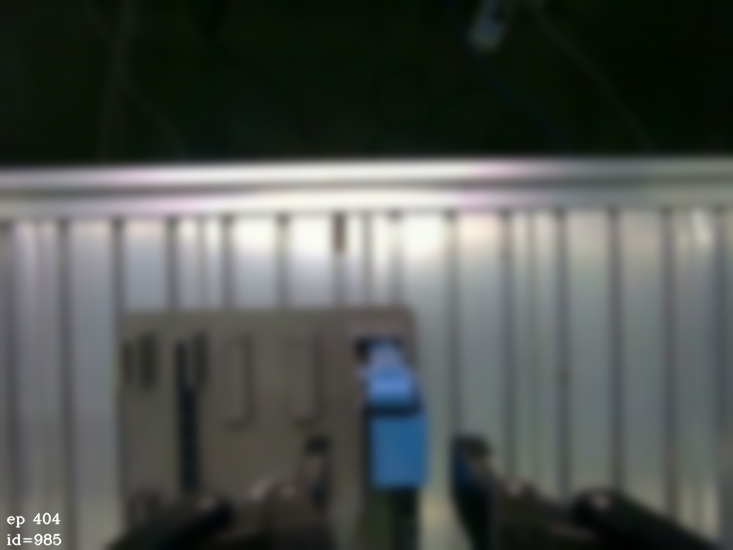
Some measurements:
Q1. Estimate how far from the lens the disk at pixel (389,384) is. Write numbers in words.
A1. seventeen centimetres

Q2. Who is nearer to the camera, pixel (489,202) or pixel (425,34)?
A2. pixel (489,202)

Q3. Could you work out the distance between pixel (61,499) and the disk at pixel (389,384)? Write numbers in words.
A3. thirty centimetres

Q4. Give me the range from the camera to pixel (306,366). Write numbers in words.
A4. thirty-one centimetres

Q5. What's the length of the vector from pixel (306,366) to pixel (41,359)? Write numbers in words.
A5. nineteen centimetres

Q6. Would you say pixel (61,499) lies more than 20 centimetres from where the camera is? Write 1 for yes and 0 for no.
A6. 1

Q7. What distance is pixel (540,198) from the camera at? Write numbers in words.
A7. thirty-three centimetres

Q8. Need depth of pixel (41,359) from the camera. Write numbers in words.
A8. thirty-two centimetres

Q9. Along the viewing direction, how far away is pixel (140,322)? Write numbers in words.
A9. thirty-two centimetres

